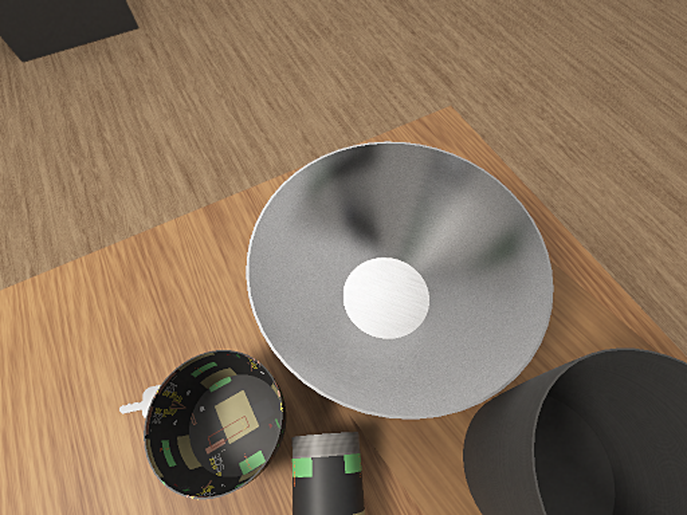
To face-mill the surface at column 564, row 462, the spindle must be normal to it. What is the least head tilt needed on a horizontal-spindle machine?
90 deg.
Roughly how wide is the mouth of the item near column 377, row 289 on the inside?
23.9 cm.
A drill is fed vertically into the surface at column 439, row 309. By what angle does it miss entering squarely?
45 deg.
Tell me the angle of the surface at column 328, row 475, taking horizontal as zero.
4 deg.
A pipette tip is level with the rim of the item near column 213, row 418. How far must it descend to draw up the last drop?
6.4 cm.
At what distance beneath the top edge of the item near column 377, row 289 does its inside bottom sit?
9.3 cm.
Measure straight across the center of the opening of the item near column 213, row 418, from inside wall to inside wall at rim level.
9.7 cm.
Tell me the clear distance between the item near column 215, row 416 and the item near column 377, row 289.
2.2 cm.
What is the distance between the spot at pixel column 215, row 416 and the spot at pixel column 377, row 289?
19.2 cm.
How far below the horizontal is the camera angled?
63 deg.
